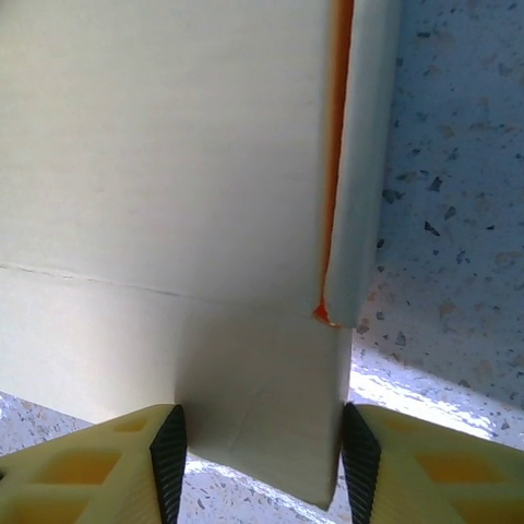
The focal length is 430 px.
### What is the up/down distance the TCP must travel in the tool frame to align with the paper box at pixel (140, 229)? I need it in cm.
up: 3.9

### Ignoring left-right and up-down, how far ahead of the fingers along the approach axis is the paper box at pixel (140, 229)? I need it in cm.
1.7

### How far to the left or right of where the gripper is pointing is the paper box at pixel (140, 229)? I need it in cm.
left: 2.6

